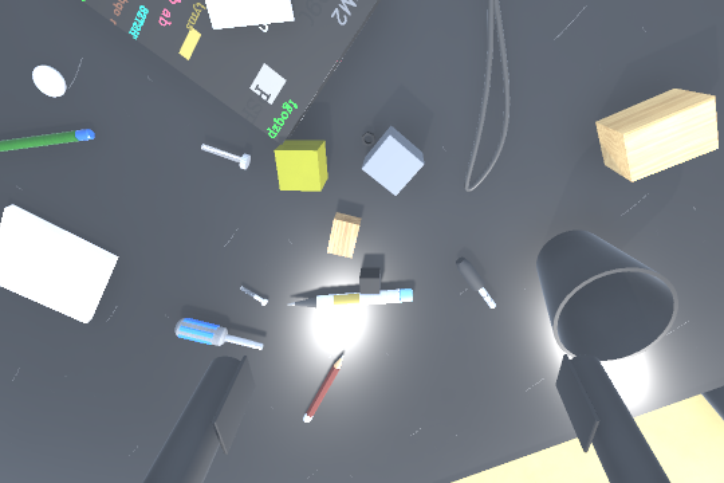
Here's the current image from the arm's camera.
Does the hand's line of travel pass the nut at a distance of 10 millimeters or less?
No.
Looking down the gripper's axis, how far ahead of the tips is the cup (millimetres)?
190 millimeters.
how much left or right till im lined up with the block @ <302, 165>
Give it in millimetres.
75 millimeters left.
